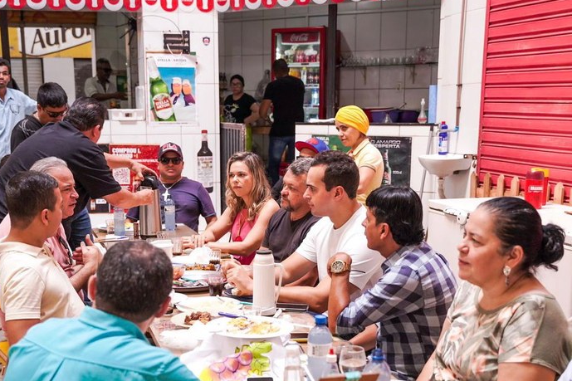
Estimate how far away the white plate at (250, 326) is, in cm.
237.9
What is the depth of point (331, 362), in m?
1.881
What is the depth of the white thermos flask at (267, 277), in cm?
268.8
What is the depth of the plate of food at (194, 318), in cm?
263.3
